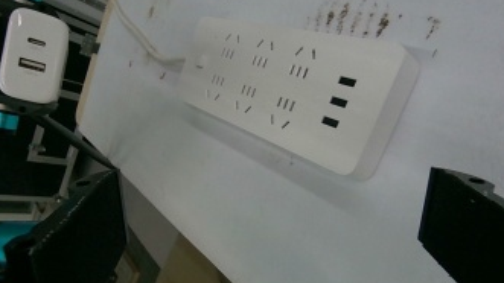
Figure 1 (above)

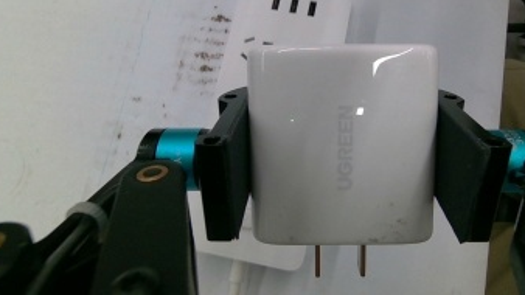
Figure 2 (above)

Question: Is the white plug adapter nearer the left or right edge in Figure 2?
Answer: Right

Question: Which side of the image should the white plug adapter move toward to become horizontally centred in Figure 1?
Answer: Right

